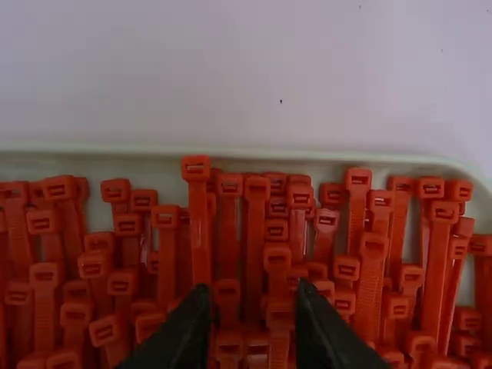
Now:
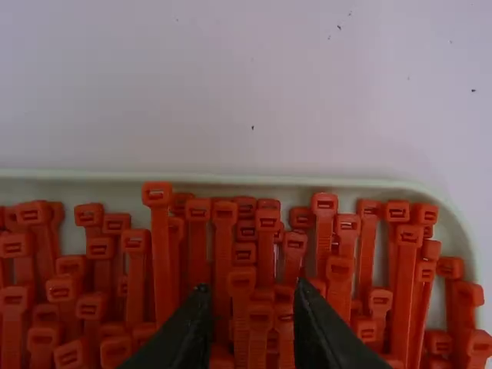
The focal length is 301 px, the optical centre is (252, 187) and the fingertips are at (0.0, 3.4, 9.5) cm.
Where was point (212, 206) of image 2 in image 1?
[244, 181]
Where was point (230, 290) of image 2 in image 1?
[266, 266]
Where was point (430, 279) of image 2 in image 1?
[463, 256]
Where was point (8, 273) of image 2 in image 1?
[36, 249]
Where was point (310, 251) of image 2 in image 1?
[341, 228]
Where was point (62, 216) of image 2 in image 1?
[88, 192]
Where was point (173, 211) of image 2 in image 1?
[205, 186]
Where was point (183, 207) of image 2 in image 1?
[214, 183]
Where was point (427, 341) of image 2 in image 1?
[456, 318]
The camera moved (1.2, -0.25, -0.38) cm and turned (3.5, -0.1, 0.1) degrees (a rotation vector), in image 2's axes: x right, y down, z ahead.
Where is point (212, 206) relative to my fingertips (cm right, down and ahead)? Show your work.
Same point in image 1: (244, 181)
Lens distortion: small
Without the rotation = (244, 181) rotated by (-3.5, 0.1, -0.1) degrees = (245, 199)
Shift in x = 245 − 212 = 33 px
Pixels from centre = 245 − 252 = -7 px
Depth = (focal length × move right − pixels from centre × move ahead) / shift = (301 × 1.2 − (-7) × (-0.38)) / 33 = (361.2 − 2.66) / 33 = 358.54 / 33 = 10.9 cm
Right of the camera = (x − centre x) × depth / focal length = (212 − 252) × 10.9 / 301 = -1.4 cm
Down from the camera = (y − centre y) × depth / focal length = (206 − 187) × 10.9 / 301 = 0.7 cm
From the fingertips = (right, down, depth) − fingertips = (-1.4, 0.7, 10.9) − (0.0, 3.4, 9.5) = (-1.4, -2.7, 1.4) cm
Would closing now pinch that exact spot? no
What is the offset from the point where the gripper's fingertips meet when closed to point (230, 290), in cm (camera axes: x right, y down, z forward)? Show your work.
Same point in image 1: (266, 266)
Lens distortion: small
Without the rotation = (266, 266) rotated by (-3.5, 0.1, -0.1) degrees = (267, 286)
Shift in x = 267 − 230 = 37 px
Pixels from centre = 267 − 252 = 15 px
Depth = (focal length × move right − pixels from centre × move ahead) / shift = (301 × 1.2 − 15 × (-0.38)) / 37 = (361.2 − (-5.7)) / 37 = 366.9 / 37 = 9.9 cm
Right of the camera = (x − centre x) × depth / focal length = (230 − 252) × 9.9 / 301 = -0.7 cm
Down from the camera = (y − centre y) × depth / focal length = (290 − 187) × 9.9 / 301 = 3.4 cm
From the fingertips = (right, down, depth) − fingertips = (-0.7, 3.4, 9.9) − (0.0, 3.4, 9.5) = (-0.7, 0.0, 0.4) cm
Would closing now pinch that exact spot? yes
